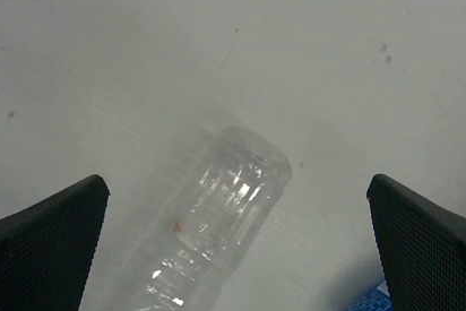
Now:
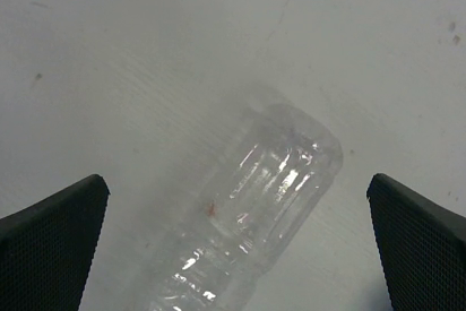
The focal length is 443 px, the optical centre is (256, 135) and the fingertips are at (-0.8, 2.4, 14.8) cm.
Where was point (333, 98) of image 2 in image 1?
[279, 118]
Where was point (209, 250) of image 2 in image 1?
[176, 261]
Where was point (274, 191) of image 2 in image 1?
[229, 203]
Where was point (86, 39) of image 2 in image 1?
[55, 77]
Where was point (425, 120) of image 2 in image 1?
[365, 132]
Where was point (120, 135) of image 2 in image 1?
[89, 163]
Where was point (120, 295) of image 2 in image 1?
[97, 310]
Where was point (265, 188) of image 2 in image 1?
[224, 202]
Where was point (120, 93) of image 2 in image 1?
[87, 125]
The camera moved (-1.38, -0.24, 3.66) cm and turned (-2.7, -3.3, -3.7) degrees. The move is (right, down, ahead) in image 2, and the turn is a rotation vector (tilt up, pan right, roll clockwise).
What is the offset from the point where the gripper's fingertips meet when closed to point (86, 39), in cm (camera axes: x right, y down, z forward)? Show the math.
Same point in image 1: (55, 77)
Lens distortion: small
Corrected for the turn = (55, 77) rotated by (2.7, 3.3, 3.7) degrees = (88, 45)
Parallax in y = 45 - 39 = 6 px, too small to triangulate
Estimated depth ~ 29.3 cm
Right of the camera ~ -11.3 cm
Down from the camera ~ -6.5 cm
From the fingertips = (right, down, depth) - fingertips = (-11.3, -6.5, 29.3) - (-0.8, 2.4, 14.8) = (-10.5, -8.9, 14.5) cm
Is that point where the fingertips would close? no
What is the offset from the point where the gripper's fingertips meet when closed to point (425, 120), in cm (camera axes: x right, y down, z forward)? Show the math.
Same point in image 1: (365, 132)
Lens distortion: small
Corrected for the turn = (365, 132) rotated by (2.7, 3.3, 3.7) degrees = (393, 119)
Parallax in x = 393 - 425 = -32 px
Pixels from centre = 393 - 256 = 137 px
Depth = (focal length * move right - pixels from centre * move ahead) / parallax = (443 * (-1.38) - 137 * 3.66) / (-32) = (-611.34 - 501.42) / (-32) = -1112.76 / (-32) = 34.8 cm
Right of the camera ~ 13.4 cm
Down from the camera ~ -1.2 cm
From the fingertips = (right, down, depth) - fingertips = (13.4, -1.2, 34.8) - (-0.8, 2.4, 14.8) = (14.2, -3.6, 20.0) cm
Is that point where the fingertips would close? no
